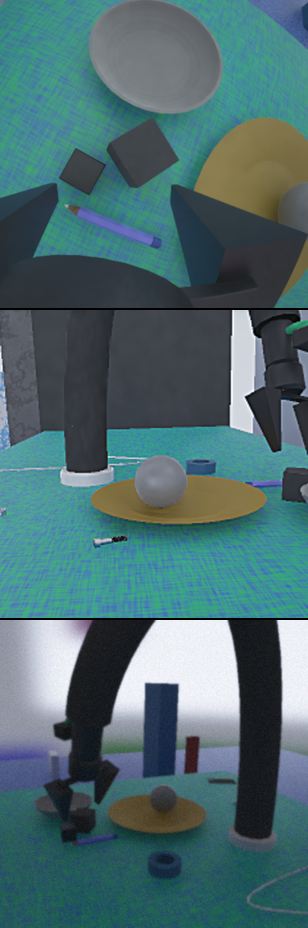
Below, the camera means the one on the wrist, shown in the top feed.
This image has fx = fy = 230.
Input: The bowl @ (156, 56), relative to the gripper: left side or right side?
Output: right
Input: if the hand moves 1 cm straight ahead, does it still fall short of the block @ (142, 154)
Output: yes
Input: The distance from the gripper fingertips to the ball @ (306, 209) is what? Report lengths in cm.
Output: 18.3 cm
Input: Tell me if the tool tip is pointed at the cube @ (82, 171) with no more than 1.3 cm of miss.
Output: no
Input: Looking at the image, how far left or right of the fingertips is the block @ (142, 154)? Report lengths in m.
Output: 0.019 m to the right
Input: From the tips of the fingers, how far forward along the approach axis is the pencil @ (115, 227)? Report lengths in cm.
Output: 3.3 cm
